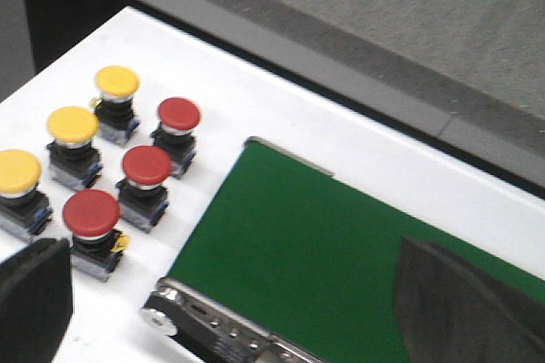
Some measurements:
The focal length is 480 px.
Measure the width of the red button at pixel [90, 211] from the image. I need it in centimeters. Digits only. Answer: 3.6
